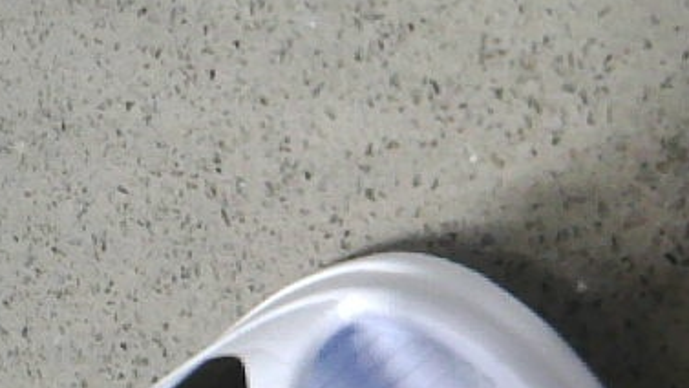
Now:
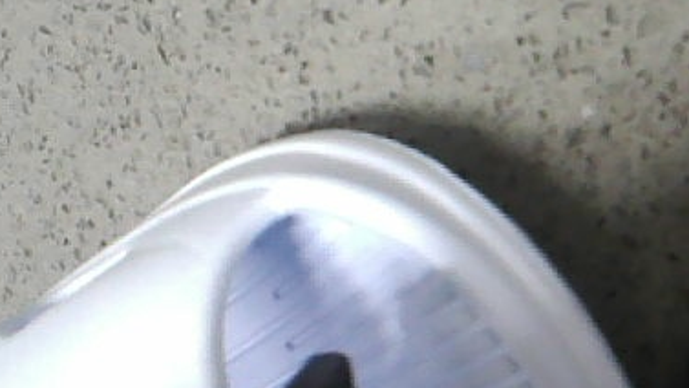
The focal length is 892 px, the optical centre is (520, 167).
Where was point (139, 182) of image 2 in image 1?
[193, 326]
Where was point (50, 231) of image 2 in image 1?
[107, 366]
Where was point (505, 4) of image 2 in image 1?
[517, 194]
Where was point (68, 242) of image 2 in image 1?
[123, 376]
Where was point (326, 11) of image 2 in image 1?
[368, 190]
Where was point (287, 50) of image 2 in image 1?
[333, 220]
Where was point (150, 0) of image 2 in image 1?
[218, 171]
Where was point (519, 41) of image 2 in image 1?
[528, 225]
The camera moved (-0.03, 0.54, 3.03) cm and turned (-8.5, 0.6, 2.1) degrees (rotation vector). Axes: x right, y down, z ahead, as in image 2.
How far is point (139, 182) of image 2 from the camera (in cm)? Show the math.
Match in image 1: (193, 326)
Lens distortion: small
Without the rotation = (193, 326) rotated by (8.5, -0.6, -2.1) degrees = (191, 204)
Disparity in x = 191 - 139 = 52 px
Pixels from centre = 191 - 520 = -329 px
Depth = (focal length × move right - pixels from centre × move ahead) / disparity = (892 × (-0.03) - (-329) × 3.03) / 52 = (-26.76 - (-996.87)) / 52 = 970.11 / 52 = 18.7 cm
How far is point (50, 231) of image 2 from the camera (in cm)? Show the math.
Match in image 1: (107, 366)
Lens distortion: small
Without the rotation = (107, 366) rotated by (8.5, -0.6, -2.1) degrees = (110, 246)
Disparity in x = 110 - 50 = 60 px
Pixels from centre = 110 - 520 = -410 px
Depth = (focal length × move right - pixels from centre × move ahead) / disparity = (892 × (-0.03) - (-410) × 3.03) / 60 = (-26.76 - (-1242.3)) / 60 = 1215.54 / 60 = 20.3 cm
